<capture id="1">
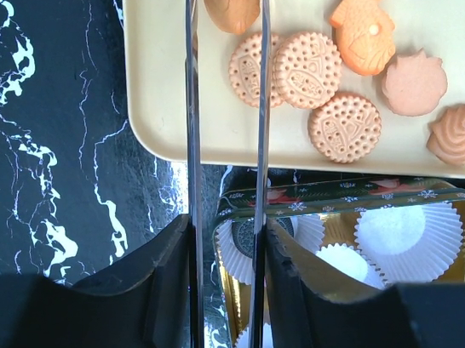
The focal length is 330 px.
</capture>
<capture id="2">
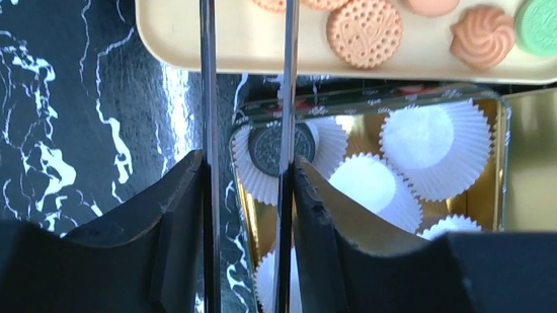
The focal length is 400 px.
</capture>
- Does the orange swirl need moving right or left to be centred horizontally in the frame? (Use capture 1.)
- left
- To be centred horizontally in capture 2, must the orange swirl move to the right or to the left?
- left
